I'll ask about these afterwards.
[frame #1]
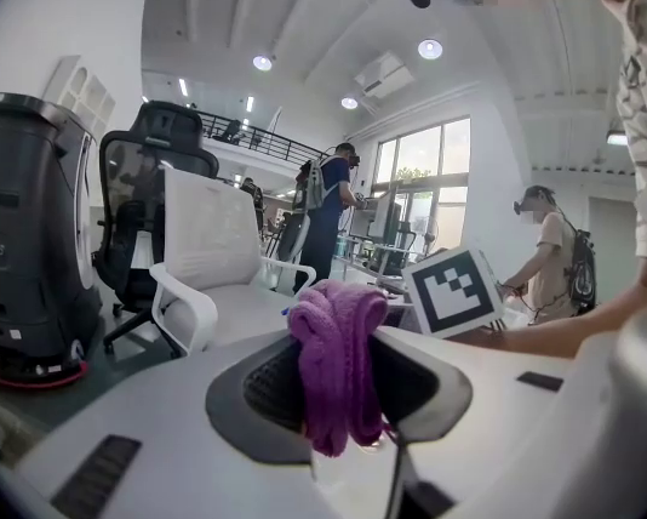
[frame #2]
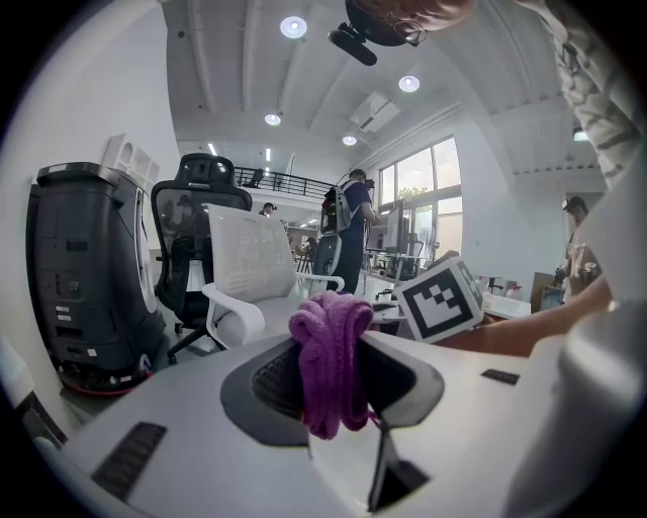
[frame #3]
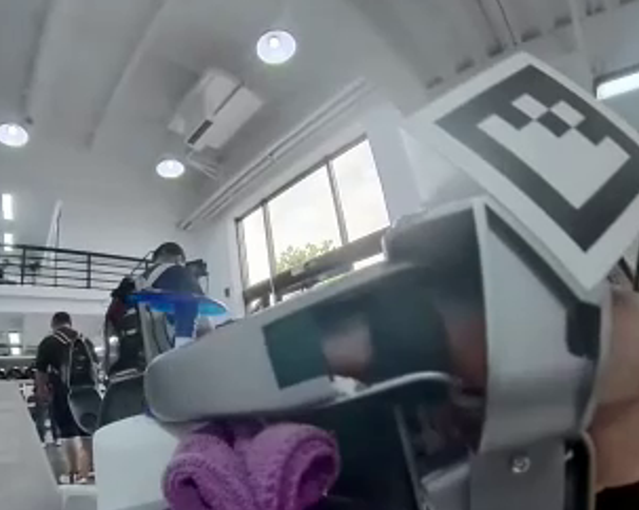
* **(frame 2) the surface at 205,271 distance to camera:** 2 feet
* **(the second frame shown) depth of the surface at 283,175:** 18 feet
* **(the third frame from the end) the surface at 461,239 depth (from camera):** 10 feet
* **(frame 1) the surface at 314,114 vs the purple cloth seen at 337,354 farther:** the surface at 314,114
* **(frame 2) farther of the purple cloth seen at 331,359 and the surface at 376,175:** the surface at 376,175
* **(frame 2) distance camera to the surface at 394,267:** 7 feet
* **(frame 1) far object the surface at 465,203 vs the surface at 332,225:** the surface at 465,203
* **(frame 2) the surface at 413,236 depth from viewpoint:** 8 feet
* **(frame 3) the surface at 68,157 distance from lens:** 17 feet
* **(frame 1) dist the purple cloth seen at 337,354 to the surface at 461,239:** 14 feet
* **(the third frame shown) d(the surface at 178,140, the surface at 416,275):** 22 feet
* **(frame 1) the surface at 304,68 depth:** 12 feet
